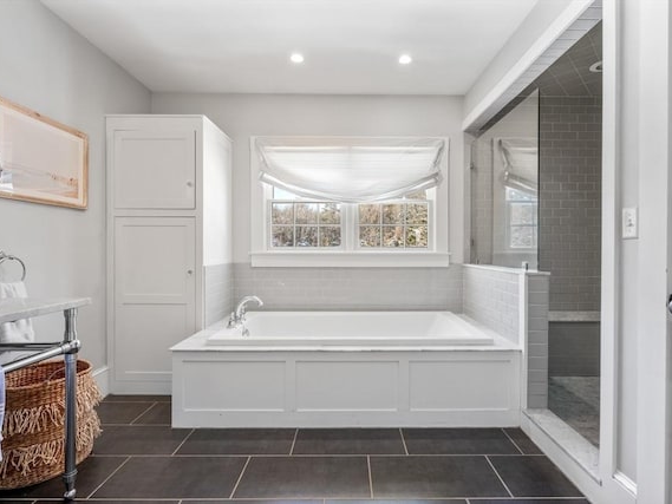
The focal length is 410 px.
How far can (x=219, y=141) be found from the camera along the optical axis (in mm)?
3380

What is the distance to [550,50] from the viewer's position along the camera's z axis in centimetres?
216

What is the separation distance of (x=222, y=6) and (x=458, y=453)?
2816 millimetres

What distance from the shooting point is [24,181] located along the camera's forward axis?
7.42ft

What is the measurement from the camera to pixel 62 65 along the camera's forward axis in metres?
2.60

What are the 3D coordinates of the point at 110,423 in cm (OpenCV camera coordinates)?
(-140, 107, 261)

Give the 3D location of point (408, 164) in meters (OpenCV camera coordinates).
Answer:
(0.64, -0.77, 3.59)

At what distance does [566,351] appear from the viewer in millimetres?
3197

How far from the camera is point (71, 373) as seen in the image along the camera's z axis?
1.83 meters

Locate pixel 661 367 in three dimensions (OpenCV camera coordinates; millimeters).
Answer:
(1089, 387, 1328)

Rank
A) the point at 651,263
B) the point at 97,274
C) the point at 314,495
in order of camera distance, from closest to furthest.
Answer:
the point at 651,263 → the point at 314,495 → the point at 97,274

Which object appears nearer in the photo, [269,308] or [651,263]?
[651,263]

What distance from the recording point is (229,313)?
142 inches

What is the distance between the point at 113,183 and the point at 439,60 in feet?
8.32

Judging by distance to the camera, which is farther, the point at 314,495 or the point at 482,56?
the point at 482,56

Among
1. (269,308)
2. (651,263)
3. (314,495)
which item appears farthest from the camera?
(269,308)

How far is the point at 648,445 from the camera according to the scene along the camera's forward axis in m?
1.38

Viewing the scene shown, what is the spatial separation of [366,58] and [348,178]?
100cm

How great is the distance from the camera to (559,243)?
338 centimetres

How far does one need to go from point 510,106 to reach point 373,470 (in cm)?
261

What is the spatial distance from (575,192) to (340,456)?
2.91m

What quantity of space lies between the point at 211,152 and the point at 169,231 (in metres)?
0.69
